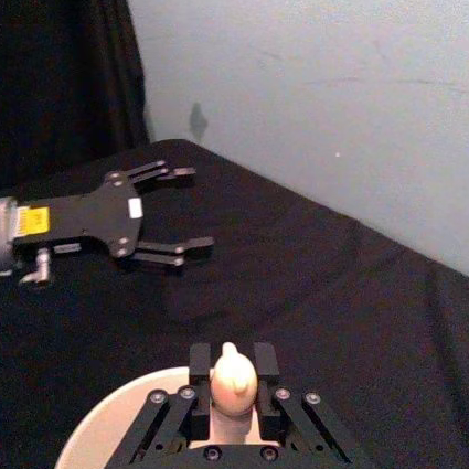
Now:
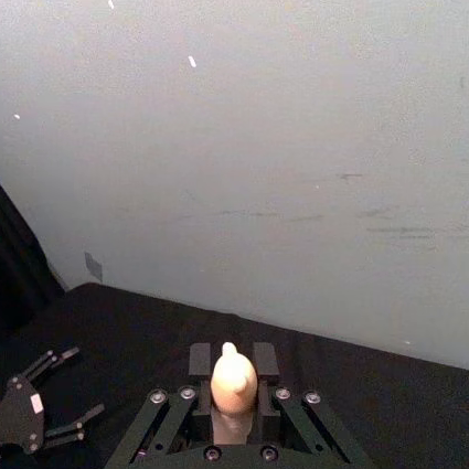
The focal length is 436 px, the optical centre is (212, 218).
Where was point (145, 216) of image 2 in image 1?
[296, 70]
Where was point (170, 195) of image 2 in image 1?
[349, 46]
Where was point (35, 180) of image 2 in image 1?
out of view
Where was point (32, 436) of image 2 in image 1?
[122, 240]
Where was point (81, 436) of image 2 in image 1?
[178, 262]
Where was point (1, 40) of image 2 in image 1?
out of view
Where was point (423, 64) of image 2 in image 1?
out of view
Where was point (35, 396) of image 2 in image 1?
[135, 201]
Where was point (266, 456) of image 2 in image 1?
on the gripper
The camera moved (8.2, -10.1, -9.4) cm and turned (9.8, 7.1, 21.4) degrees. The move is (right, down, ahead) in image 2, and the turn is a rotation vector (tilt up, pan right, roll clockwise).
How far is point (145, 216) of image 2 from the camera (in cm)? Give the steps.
In image 1: (296, 70)
Lens distortion: small
Corrected for the turn = (296, 70) rotated by (-9.8, -7.1, -21.4) degrees = (197, 139)
Disparity in y = 139 - 216 = -77 px
Pixels from centre = 139 - 218 = -79 px
Depth = (focal length × move down - pixels from centre × move ahead) / disparity = (436 × (-10.1) - (-79) × (-9.4)) / (-77) = (-4403.6 - 742.6) / (-77) = -5146.2 / (-77) = 66.8 cm
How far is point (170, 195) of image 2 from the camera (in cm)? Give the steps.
In image 1: (349, 46)
Lens distortion: small
Corrected for the turn = (349, 46) rotated by (-9.8, -7.1, -21.4) degrees = (234, 104)
Disparity in y = 104 - 195 = -91 px
Pixels from centre = 104 - 218 = -114 px
Depth = (focal length × move down - pixels from centre × move ahead) / disparity = (436 × (-10.1) - (-114) × (-9.4)) / (-91) = (-4403.6 - 1071.6) / (-91) = -5475.2 / (-91) = 60.2 cm
